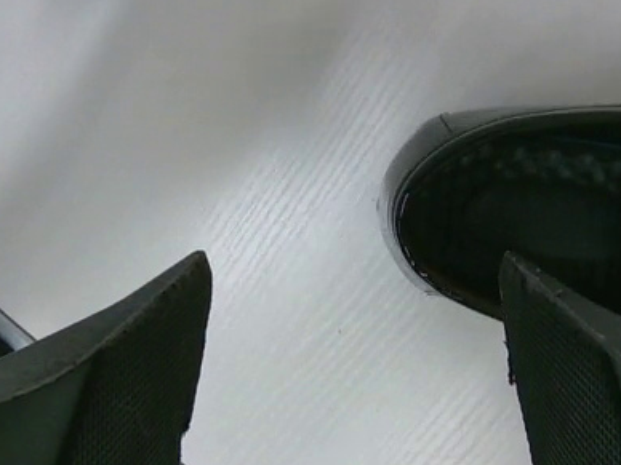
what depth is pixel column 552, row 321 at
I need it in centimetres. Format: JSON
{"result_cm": 10.2}
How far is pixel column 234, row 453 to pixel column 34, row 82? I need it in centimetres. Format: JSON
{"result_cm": 21.3}
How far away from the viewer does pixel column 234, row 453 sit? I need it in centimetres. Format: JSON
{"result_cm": 32.3}
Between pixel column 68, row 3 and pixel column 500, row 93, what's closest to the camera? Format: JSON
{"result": "pixel column 500, row 93"}
